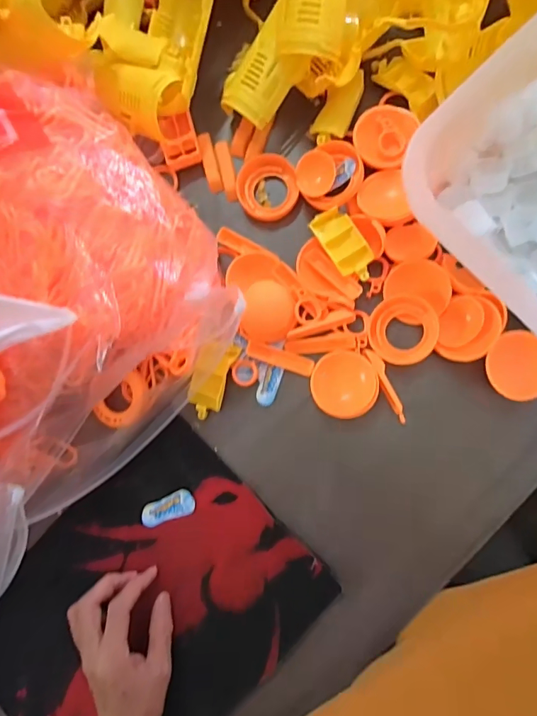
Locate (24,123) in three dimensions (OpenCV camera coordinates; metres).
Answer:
(-0.190, -0.182, 0.342)

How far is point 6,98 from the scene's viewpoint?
343 millimetres

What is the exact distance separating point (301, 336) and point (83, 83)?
0.976 ft

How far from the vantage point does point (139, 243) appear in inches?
13.87

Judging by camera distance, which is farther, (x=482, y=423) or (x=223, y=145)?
(x=223, y=145)

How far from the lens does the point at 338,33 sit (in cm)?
36.3

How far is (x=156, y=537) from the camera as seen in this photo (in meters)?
0.397

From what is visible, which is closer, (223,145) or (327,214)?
(327,214)

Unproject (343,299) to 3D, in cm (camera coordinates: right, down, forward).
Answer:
(6.5, -5.1, 37.4)

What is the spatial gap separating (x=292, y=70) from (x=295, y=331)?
0.224 metres

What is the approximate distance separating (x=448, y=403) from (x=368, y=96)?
0.290 m

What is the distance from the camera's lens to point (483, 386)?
36.1 centimetres

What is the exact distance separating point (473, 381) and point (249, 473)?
211 mm

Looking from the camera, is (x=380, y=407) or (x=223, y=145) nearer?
(x=380, y=407)

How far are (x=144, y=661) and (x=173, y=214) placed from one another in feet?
1.245

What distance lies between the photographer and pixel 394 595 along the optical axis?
36.1 cm

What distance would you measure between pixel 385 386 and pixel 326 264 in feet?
0.394

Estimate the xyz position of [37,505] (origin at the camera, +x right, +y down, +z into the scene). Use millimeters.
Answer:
(-214, 137, 401)

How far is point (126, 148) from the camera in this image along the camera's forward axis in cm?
37.7

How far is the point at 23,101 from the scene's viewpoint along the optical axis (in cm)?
35.2

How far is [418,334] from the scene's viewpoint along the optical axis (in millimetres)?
373
